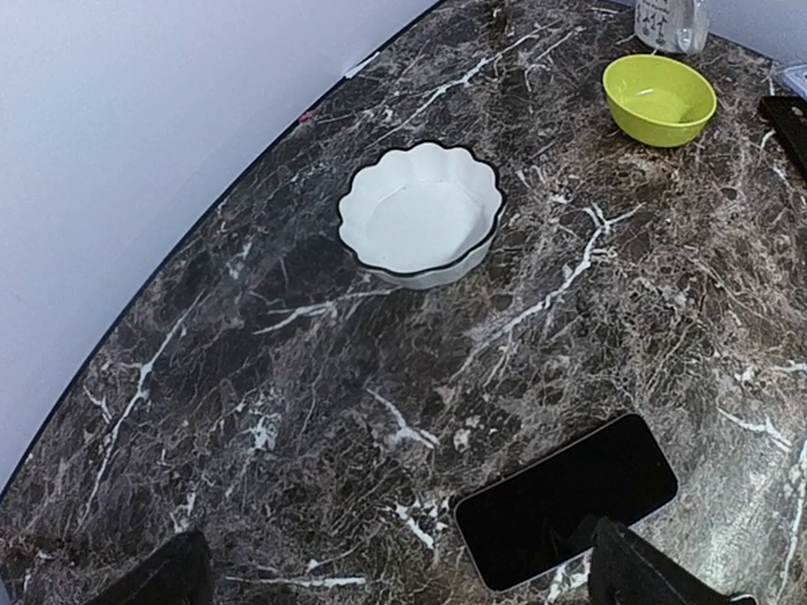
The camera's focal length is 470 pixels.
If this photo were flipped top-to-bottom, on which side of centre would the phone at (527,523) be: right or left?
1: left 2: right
2
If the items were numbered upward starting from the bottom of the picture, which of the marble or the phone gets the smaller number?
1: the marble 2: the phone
2
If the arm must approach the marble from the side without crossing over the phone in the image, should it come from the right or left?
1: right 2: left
2
